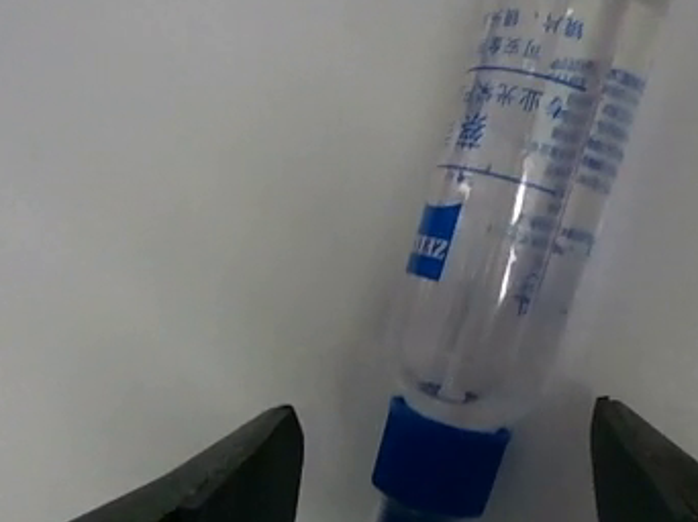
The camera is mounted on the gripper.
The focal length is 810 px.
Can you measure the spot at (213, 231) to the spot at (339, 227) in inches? 1 in
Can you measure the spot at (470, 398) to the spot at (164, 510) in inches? 2 in
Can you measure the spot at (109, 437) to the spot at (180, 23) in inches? 4 in
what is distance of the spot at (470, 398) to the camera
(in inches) 5 in
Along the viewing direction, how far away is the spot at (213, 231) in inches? 7 in
